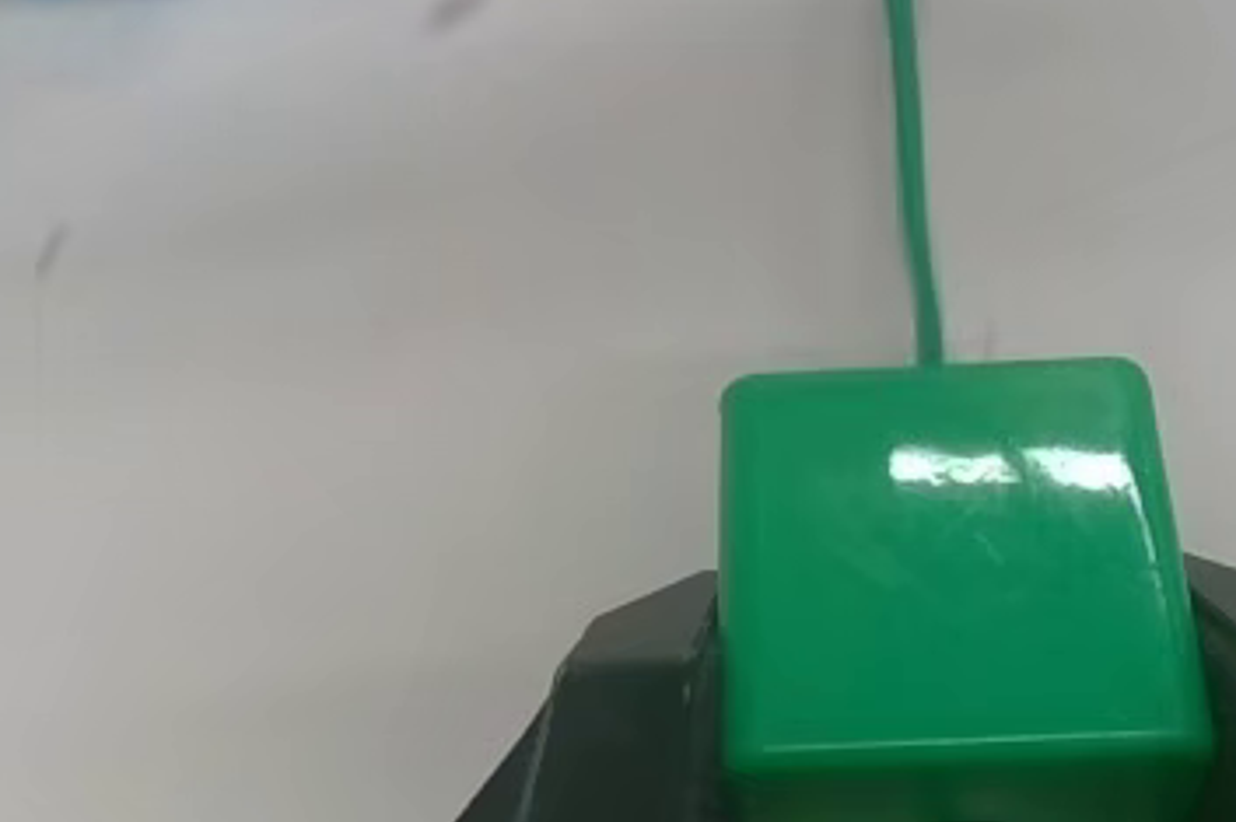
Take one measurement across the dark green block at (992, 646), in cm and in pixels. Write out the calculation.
Real size ≈ 2.7 cm
Opposite edges: (726, 657), (1191, 639)
Size in the image = √((1191 - 726)² + (657 - 639)²) = 465 px
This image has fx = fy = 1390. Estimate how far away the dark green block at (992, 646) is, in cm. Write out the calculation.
Distance = focal length × real size / size in the image = 1390 × 2.7 / 465 = 8.1 cm
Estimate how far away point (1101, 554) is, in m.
0.083
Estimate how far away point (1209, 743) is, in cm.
7.6
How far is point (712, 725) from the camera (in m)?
0.077
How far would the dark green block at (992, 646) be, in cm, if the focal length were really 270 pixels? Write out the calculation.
Distance = focal length × real size / size in the image = 270 × 2.7 / 465 = 1.6 cm
